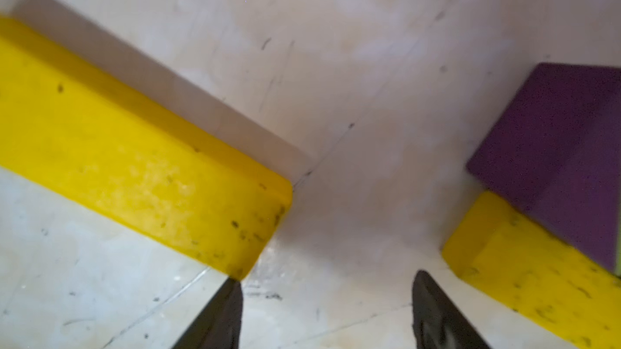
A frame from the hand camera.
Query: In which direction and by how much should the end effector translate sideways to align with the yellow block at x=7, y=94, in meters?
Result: Left by 0.08 m.
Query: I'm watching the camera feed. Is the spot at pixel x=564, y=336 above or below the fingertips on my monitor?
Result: Below.
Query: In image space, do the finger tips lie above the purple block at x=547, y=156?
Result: No.
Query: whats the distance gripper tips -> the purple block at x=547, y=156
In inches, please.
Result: 3 in.
